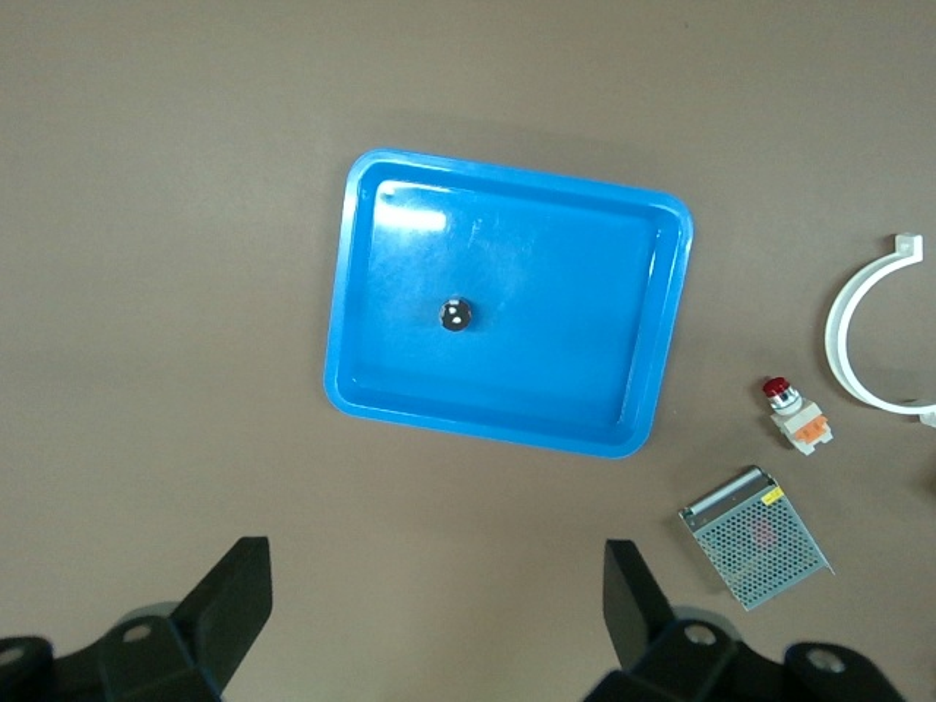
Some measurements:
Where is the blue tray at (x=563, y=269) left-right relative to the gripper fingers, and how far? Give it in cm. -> 10.2 centimetres to the right.
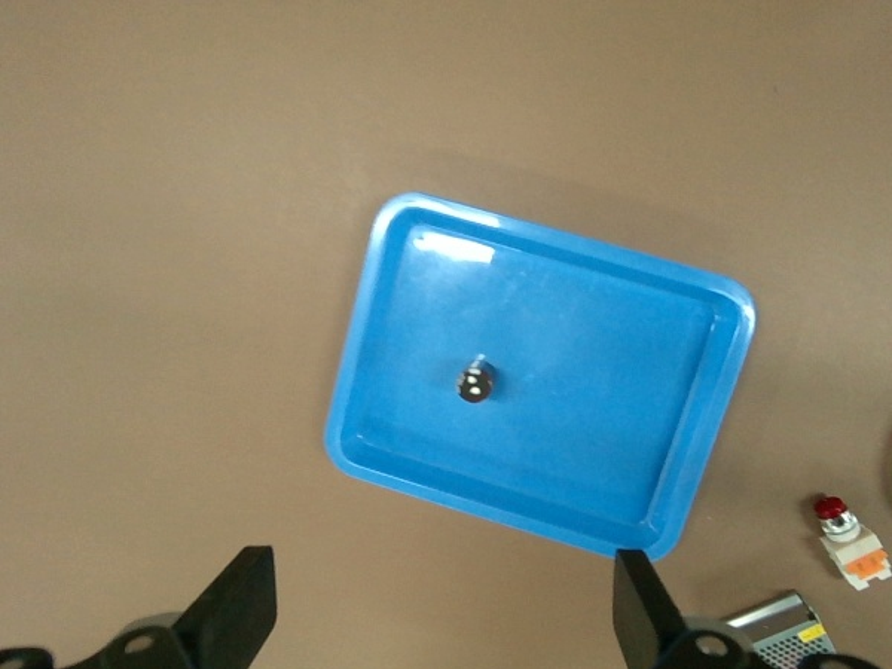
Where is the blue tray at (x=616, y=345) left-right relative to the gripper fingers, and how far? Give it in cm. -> 13.2 centimetres to the right.
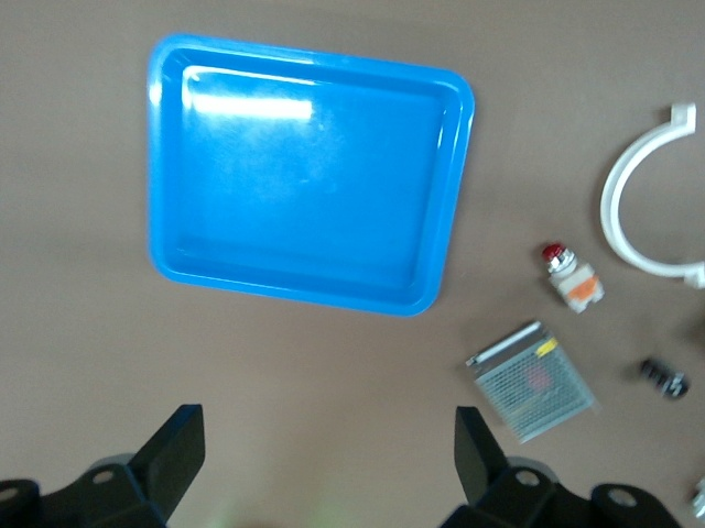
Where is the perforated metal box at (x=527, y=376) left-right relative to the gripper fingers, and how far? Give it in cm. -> 21.1 centimetres to the right.
